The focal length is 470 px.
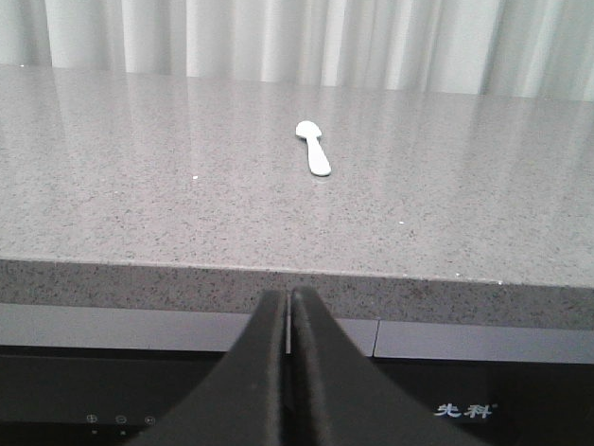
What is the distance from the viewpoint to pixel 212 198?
426 mm

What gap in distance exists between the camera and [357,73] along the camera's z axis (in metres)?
0.942

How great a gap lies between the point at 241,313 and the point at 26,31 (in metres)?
0.831

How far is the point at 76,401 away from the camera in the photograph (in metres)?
0.397

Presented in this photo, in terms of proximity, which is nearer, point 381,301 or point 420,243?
point 381,301

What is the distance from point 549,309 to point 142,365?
31.4 cm

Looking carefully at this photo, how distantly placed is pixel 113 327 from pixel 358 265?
7.50 inches

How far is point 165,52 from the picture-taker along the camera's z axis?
3.018 ft

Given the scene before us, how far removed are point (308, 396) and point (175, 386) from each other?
1.122ft

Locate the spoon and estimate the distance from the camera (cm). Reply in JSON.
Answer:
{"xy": [315, 145], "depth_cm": 55.1}

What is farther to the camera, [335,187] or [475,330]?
[335,187]

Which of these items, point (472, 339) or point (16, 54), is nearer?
point (472, 339)

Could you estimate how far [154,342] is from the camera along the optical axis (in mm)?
370

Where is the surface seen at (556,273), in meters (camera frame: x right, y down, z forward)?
(0.192, 0.037, 0.358)

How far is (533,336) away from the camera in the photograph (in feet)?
1.247

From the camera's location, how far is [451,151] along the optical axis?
1.953 ft

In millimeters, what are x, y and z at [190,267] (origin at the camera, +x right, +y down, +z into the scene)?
(-75, 31, 331)

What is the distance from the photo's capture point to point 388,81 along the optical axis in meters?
0.925
